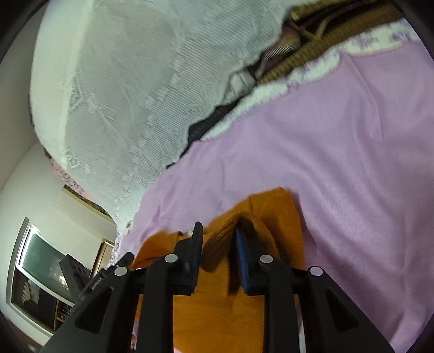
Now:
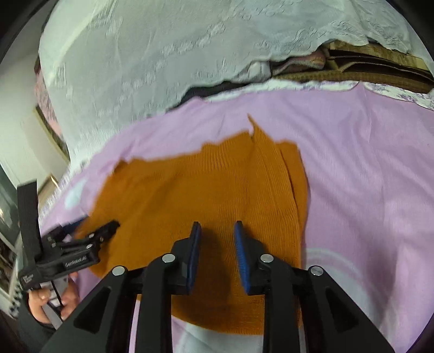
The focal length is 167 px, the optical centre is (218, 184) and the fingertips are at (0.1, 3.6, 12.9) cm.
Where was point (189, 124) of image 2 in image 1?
[198, 174]
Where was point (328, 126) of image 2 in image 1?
[328, 136]
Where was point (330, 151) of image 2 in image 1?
[334, 185]
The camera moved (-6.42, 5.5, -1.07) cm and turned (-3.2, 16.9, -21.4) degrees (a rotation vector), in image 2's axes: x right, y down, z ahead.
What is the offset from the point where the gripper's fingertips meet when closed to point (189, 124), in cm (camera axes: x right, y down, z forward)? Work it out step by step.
In image 1: (198, 174)
Lens distortion: small
Corrected for the turn = (198, 174) rotated by (3.2, -16.9, 21.4) degrees = (153, 147)
Shift in x = 153 - 189 = -36 px
Pixels from centre = 153 - 218 = -65 px
Depth = (focal length * move right - pixels from centre * move ahead) / shift = (167 * (-6.42) - (-65) * (-1.07)) / (-36) = (-1072.14 - 69.55) / (-36) = -1141.69 / (-36) = 31.7 cm
Right of the camera ≈ -5.7 cm
Down from the camera ≈ -12.0 cm
Offset = (right, down, depth) - fingertips = (-5.7, -12.0, 31.7) - (0.1, 3.6, 12.9) = (-5.8, -15.6, 18.8) cm
Would the fingertips close on that exact spot? no
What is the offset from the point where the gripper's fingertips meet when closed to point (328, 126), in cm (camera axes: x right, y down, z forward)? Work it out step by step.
In image 1: (328, 136)
Lens distortion: too large to triangulate
Estimated depth ≈ 16.3 cm
Right of the camera ≈ 13.5 cm
Down from the camera ≈ -7.0 cm
Offset = (right, down, depth) - fingertips = (13.5, -7.0, 16.3) - (0.1, 3.6, 12.9) = (13.4, -10.6, 3.4) cm
Would the fingertips close on that exact spot? no
